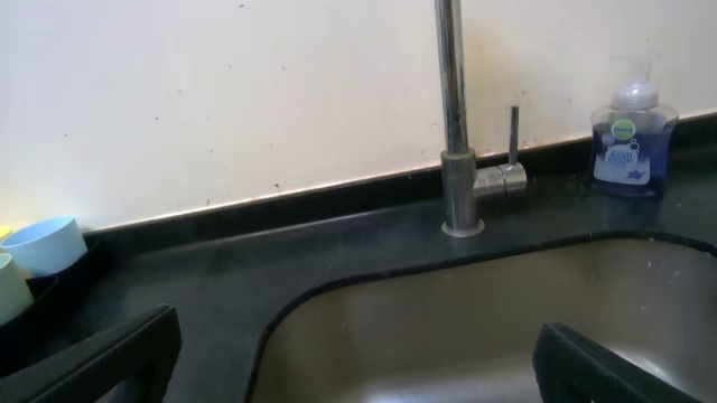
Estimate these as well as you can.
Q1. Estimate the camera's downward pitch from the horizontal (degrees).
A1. Approx. 27 degrees.

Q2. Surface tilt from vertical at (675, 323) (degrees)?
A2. Approx. 17 degrees.

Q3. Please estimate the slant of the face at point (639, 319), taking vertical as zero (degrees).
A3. Approx. 19 degrees.

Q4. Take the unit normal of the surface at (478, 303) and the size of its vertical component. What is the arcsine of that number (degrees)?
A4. Approx. 9 degrees.

